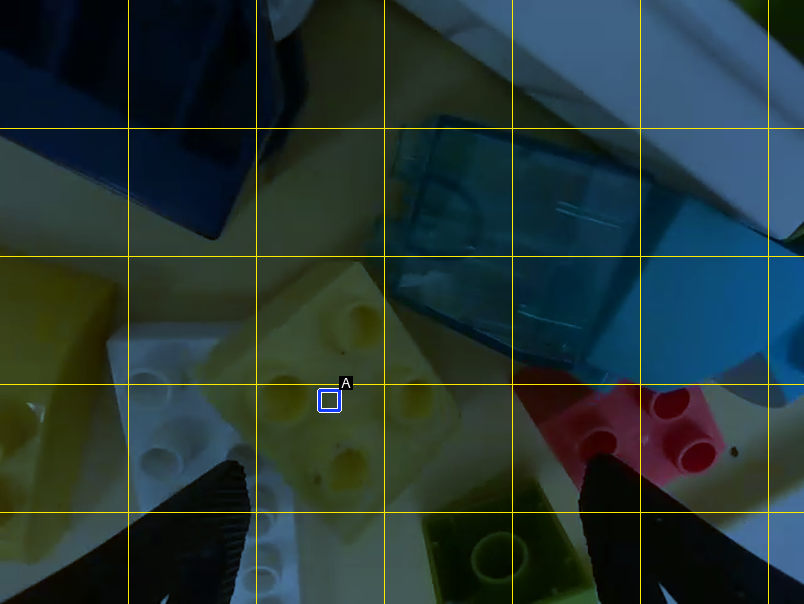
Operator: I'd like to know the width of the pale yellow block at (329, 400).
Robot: 44 millimetres
